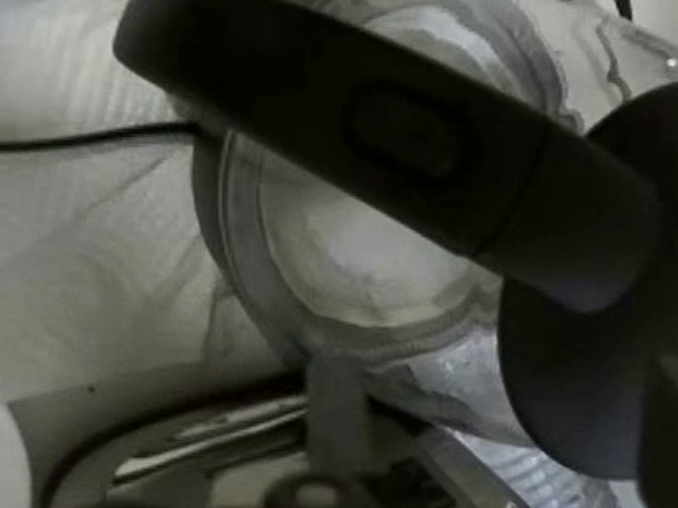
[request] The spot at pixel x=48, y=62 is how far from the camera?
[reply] About 0.419 metres from the camera.
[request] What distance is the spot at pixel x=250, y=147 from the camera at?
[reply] Looks like 0.420 metres.
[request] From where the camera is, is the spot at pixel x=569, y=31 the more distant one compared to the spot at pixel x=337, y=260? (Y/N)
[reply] N.
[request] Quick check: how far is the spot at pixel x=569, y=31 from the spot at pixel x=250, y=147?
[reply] Best guess: 0.119 metres.
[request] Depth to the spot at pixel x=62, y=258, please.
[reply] 0.445 metres from the camera.
